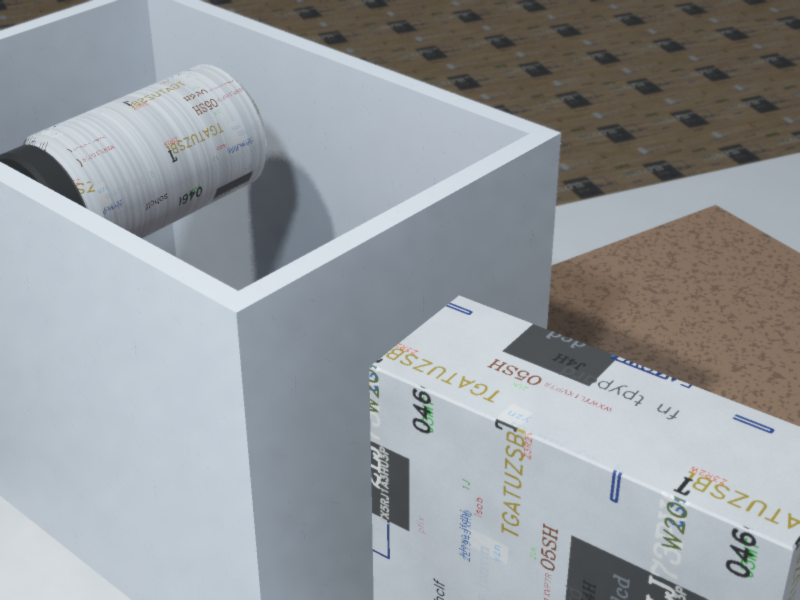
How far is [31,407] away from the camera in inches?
25.46

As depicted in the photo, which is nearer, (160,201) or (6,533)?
(160,201)

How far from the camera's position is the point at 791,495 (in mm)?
421

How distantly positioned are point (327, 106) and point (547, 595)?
1.034 feet

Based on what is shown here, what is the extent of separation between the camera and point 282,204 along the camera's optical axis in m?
0.759

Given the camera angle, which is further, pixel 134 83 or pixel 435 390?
pixel 134 83

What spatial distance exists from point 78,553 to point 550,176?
1.022 feet

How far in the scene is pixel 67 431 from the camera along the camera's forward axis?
0.629m

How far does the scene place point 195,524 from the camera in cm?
57.7

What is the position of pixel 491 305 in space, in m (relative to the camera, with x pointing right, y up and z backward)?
(0.043, -0.003, -0.617)

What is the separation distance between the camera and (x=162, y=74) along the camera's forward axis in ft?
2.583

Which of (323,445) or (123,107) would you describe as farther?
(123,107)

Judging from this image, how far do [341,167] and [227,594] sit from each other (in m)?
0.242

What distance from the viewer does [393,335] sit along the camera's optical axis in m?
0.566

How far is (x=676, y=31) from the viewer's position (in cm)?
371.0

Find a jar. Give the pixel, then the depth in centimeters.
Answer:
(152, 151), 62.8 centimeters

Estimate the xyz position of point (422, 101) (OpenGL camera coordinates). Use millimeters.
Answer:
(11, 97, -645)

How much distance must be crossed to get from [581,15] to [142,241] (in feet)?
11.295
